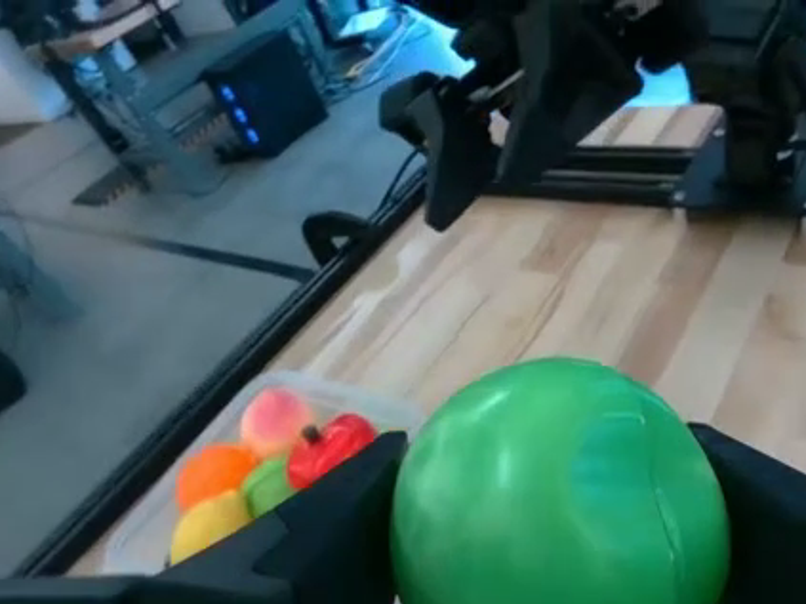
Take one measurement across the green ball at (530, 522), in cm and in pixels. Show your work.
Real size ≈ 4.3 cm
Endpoints: (393, 522), (726, 522)
Apparent size = 726 − 393 = 333 px
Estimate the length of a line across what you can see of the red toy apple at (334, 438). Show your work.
Real size ≈ 5.0 cm
Endpoints: (288, 470), (362, 419)
Apparent size = √((362 − 288)² + (470 − 419)²) = 90 px
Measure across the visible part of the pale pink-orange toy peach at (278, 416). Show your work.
Real size ≈ 4.6 cm
Endpoints: (249, 447), (298, 397)
Apparent size = √((298 − 249)² + (447 − 397)²) = 70 px
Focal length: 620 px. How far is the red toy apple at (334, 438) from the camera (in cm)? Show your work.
Depth = focal length × real size ÷ apparent size = 620 × 5.0 ÷ 90 = 34.4 cm
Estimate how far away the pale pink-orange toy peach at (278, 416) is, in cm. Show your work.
Depth = focal length × real size ÷ apparent size = 620 × 4.6 ÷ 70 = 40.7 cm
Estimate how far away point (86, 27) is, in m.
2.912
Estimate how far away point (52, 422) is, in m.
2.230
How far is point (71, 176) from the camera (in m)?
4.047
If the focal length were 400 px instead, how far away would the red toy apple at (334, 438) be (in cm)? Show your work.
Depth = focal length × real size ÷ apparent size = 400 × 5.0 ÷ 90 = 22.2 cm
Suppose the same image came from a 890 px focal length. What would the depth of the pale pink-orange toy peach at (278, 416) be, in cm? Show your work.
Depth = focal length × real size ÷ apparent size = 890 × 4.6 ÷ 70 = 58.5 cm
